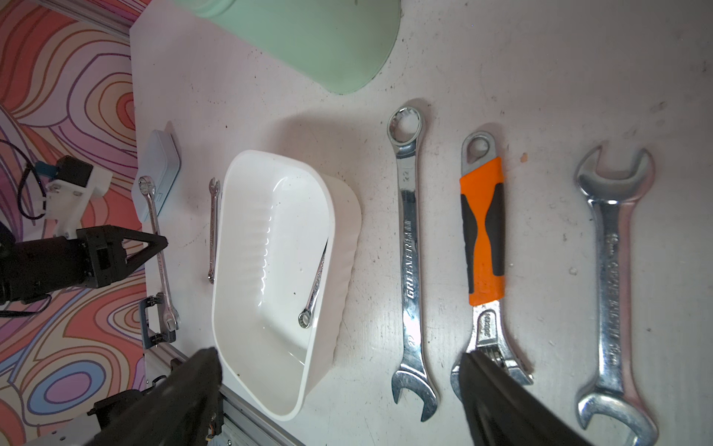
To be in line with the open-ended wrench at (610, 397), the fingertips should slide 16.7 cm right.
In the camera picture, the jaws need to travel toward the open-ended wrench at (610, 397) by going down.
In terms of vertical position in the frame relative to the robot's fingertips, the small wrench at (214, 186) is further up.
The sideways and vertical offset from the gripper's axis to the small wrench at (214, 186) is 22.8 cm left and 5.0 cm down.
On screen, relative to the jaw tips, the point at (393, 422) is lower.
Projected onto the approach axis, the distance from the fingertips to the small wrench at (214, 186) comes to 33.9 cm.
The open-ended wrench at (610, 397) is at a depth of 15.9 cm.
